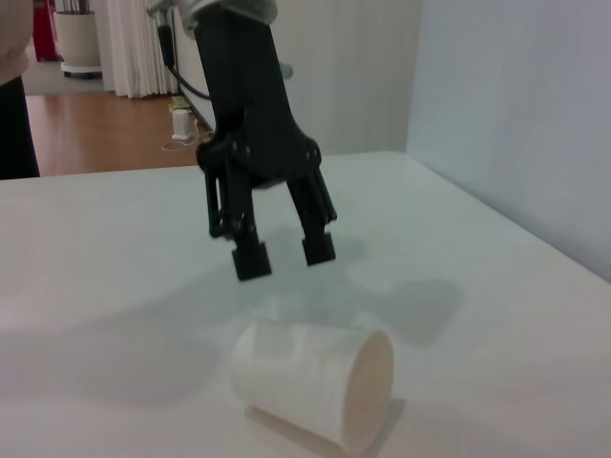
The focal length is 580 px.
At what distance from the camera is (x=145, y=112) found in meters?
3.167

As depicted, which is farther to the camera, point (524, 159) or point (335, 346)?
point (524, 159)

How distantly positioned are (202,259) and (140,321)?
0.098 m

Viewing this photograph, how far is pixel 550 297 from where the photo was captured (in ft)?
1.589

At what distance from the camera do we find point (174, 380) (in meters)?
0.367

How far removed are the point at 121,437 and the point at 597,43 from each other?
1.575 ft

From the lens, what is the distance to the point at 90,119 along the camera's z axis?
2.984 metres

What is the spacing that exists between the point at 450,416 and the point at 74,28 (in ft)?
12.100

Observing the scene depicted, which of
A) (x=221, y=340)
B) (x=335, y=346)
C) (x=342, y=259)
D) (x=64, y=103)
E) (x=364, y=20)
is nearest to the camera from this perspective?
(x=335, y=346)

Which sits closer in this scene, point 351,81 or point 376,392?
point 376,392

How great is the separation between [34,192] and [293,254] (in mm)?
292

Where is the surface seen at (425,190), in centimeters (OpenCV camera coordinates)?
(13.3, -4.7, 68.1)

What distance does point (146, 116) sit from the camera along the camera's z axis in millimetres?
3097

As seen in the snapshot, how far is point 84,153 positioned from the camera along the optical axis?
2.562m

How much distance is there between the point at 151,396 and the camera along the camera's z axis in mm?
354

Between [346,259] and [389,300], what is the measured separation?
0.070 m

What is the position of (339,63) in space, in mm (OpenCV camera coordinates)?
(57, -348, 1208)

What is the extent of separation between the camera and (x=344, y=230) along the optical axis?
571 millimetres

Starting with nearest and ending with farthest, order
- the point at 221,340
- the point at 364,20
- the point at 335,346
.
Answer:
the point at 335,346 < the point at 221,340 < the point at 364,20

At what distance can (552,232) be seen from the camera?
578mm

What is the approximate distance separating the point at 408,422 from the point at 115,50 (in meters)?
3.379

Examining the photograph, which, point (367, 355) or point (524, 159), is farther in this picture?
point (524, 159)

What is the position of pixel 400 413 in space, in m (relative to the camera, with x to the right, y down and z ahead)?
(0.054, 0.111, 0.353)
